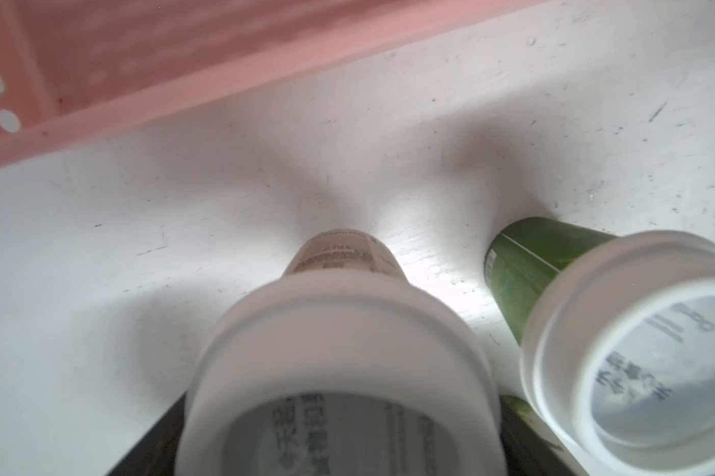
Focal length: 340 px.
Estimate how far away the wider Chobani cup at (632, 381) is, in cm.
9.5
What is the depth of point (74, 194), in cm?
16.8
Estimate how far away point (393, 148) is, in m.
0.16
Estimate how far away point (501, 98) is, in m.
0.16
